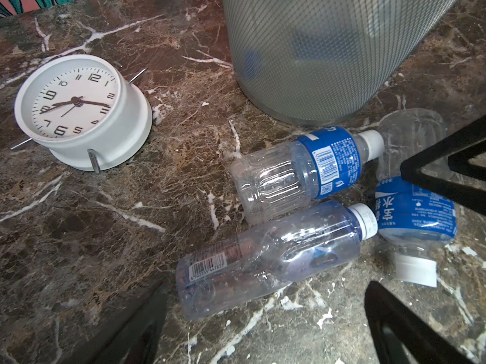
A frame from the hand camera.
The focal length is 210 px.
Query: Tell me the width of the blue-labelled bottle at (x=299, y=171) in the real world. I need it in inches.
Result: 2.4 inches
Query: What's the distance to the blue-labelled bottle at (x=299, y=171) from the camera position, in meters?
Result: 0.185 meters
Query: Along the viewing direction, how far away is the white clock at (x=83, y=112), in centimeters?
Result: 21.2 centimeters
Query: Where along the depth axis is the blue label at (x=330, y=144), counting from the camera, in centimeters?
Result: 19.1 centimeters
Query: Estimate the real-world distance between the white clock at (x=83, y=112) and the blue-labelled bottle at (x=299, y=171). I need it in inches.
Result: 9.0 inches
